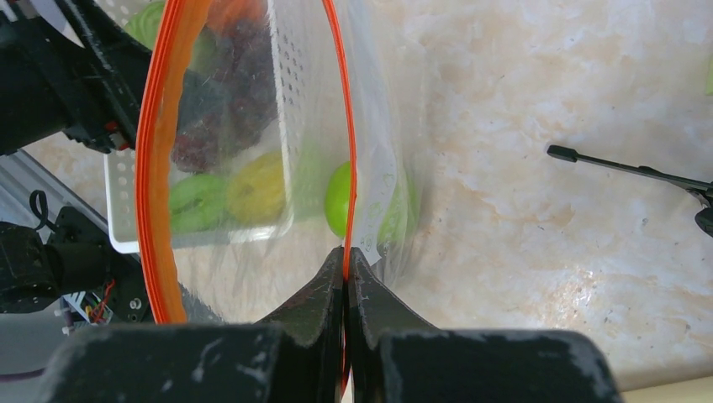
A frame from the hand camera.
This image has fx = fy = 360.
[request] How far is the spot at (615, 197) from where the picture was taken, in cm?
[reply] 28.8 cm.
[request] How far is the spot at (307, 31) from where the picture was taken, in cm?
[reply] 34.6 cm.
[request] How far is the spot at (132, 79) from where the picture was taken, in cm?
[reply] 22.3 cm.
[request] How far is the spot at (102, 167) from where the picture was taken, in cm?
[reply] 48.2 cm.
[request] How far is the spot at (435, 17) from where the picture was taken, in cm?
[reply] 33.8 cm.
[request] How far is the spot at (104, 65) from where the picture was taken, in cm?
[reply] 20.9 cm.
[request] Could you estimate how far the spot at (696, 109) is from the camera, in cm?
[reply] 27.2 cm.
